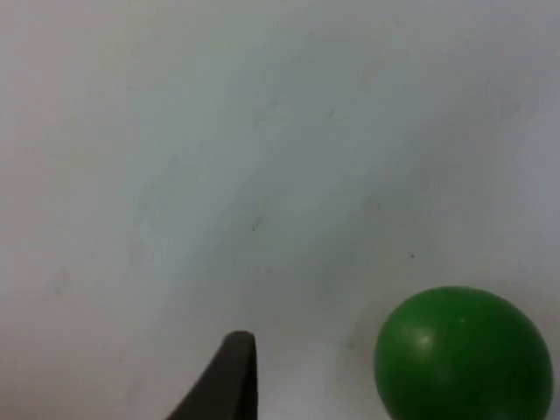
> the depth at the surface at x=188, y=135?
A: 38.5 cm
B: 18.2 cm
B
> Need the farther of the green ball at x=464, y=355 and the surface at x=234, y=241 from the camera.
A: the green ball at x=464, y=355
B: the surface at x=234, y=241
B
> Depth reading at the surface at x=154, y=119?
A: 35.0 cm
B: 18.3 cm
B
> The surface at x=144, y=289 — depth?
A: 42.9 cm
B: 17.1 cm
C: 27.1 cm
B
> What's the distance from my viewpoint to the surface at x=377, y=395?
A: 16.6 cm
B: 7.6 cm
A
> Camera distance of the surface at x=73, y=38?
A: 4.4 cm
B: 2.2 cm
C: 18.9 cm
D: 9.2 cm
C
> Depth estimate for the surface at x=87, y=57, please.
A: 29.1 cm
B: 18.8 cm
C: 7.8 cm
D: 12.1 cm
B
